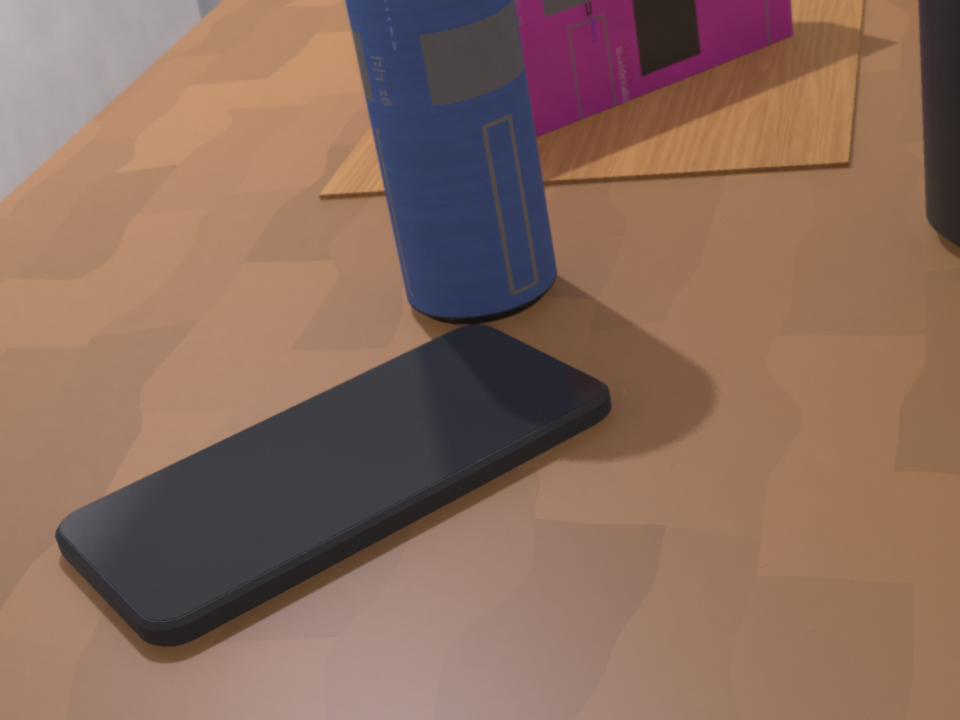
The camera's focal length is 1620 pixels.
Depth of the phone at [324, 480] from the viewer?
A. 45.9 cm
B. 91.6 cm
A
Depth of point [715, 18] from the viewer?
A. 36.9 cm
B. 71.3 cm
B
Depth of point [311, 364] from the viewer?
A. 54.1 cm
B. 17.4 cm
C. 30.7 cm
D. 95.2 cm
A
Depth of point [956, 83] from the viewer?
A. 50.0 cm
B. 12.8 cm
C. 25.3 cm
D. 98.8 cm
A
Depth of point [91, 373] from the viewer?
A. 56.2 cm
B. 119.5 cm
C. 26.4 cm
D. 254.3 cm
A
Depth of point [666, 191] from the viewer?
A. 61.7 cm
B. 114.2 cm
C. 18.0 cm
D. 33.4 cm
A
